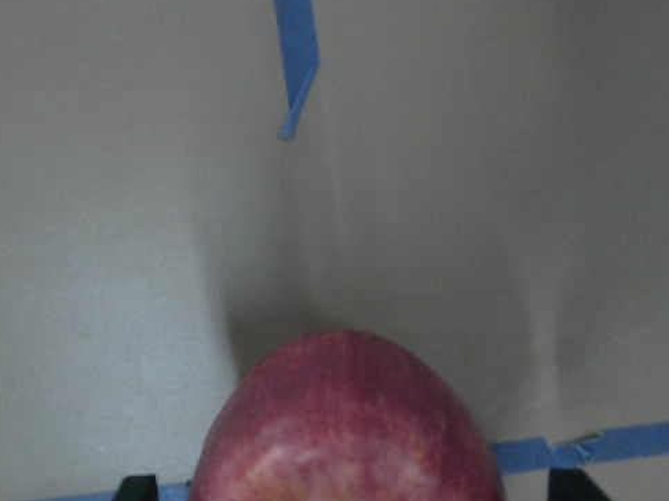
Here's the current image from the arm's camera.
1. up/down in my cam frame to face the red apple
up
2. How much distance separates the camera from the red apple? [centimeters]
11.9
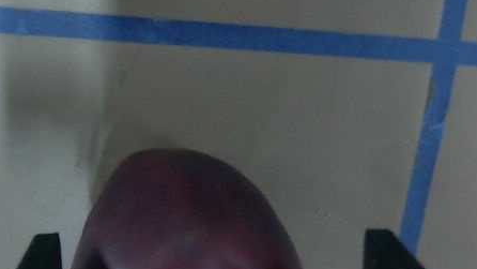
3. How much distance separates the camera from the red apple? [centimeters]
14.5
